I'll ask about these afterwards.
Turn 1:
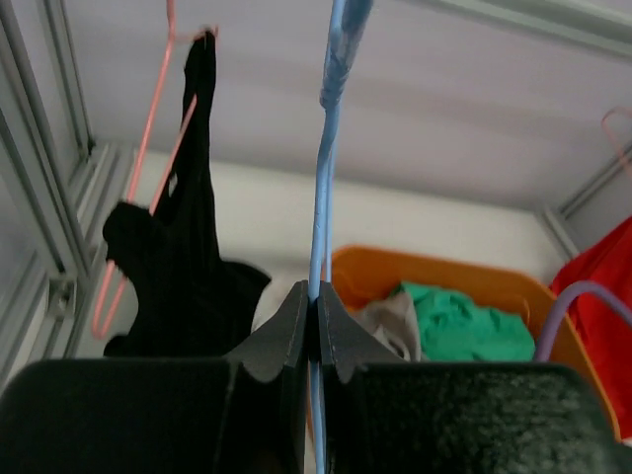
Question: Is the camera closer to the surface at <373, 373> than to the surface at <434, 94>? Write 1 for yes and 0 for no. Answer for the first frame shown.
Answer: 1

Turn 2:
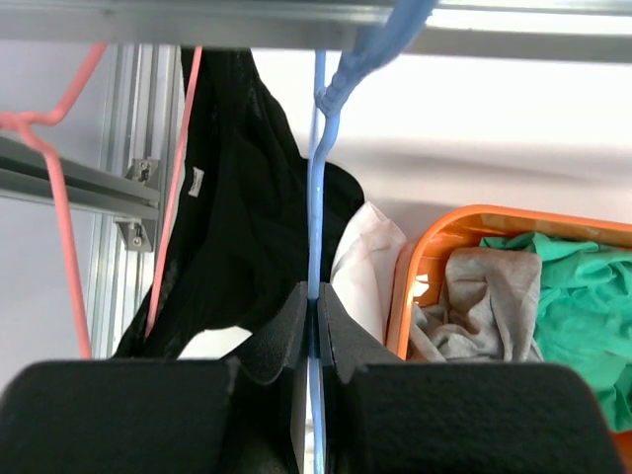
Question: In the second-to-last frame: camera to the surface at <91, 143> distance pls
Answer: 30.6 inches from the camera.

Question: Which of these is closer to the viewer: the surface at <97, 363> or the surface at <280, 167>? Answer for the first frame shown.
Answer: Should be the surface at <97, 363>.

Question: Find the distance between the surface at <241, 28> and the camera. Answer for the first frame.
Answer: Looks like 25.1 inches.

